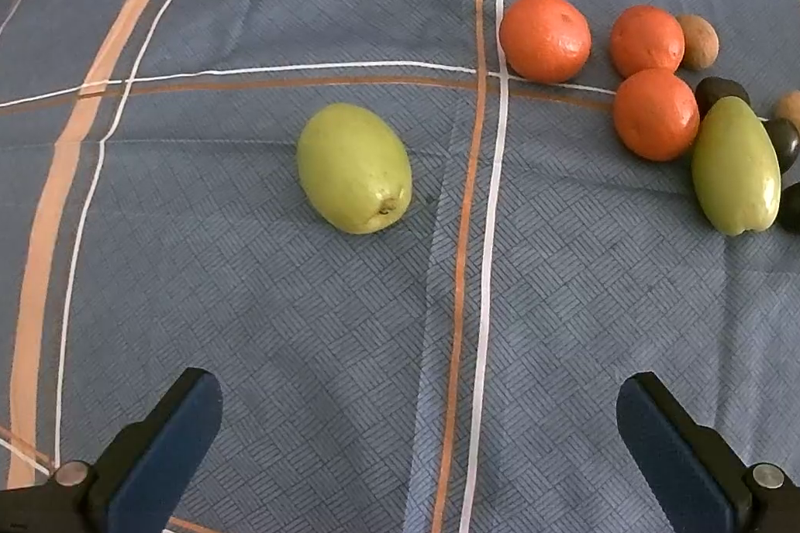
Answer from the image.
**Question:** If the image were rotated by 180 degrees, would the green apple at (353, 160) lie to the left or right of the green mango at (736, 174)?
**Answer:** right

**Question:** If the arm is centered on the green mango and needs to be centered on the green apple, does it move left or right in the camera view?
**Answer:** left

